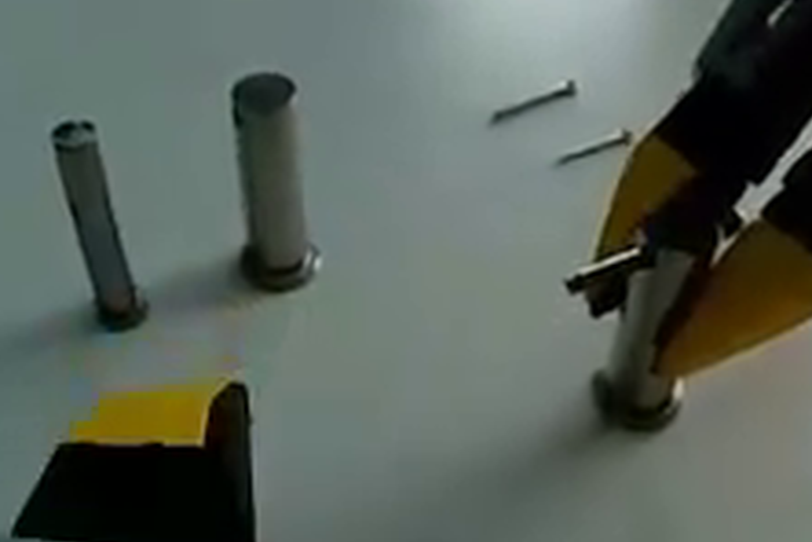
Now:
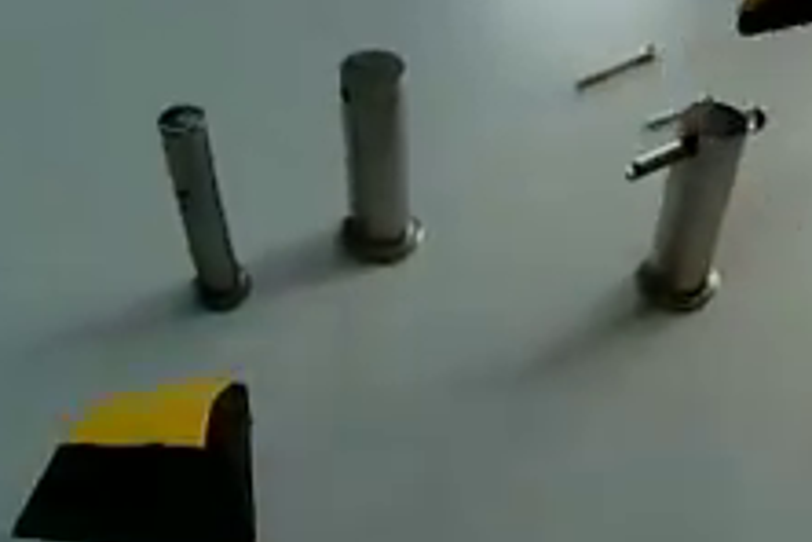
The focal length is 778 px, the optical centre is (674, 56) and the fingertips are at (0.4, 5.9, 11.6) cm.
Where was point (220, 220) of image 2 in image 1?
[114, 239]
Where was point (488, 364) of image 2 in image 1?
[380, 396]
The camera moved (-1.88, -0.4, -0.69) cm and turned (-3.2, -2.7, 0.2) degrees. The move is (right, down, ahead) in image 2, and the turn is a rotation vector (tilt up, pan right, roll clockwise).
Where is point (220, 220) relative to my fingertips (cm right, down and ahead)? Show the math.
Same point in image 1: (114, 239)
Lens distortion: too large to triangulate
Depth by eye ≈ 18.3 cm
Right of the camera ≈ -12.4 cm
Down from the camera ≈ 4.5 cm
From the fingertips = (right, down, depth) - fingertips = (-12.4, 4.5, 18.3) - (0.4, 5.9, 11.6) = (-12.8, -1.4, 6.7) cm
Between the fingers? no
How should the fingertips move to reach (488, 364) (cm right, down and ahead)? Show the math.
Same point in image 1: (380, 396)
Lens distortion: too large to triangulate
Depth by eye ≈ 20.0 cm
Right of the camera ≈ -5.2 cm
Down from the camera ≈ 8.6 cm
From the fingertips = (right, down, depth) - fingertips = (-5.2, 8.6, 20.0) - (0.4, 5.9, 11.6) = (-5.6, 2.7, 8.4) cm
Between the fingers? no
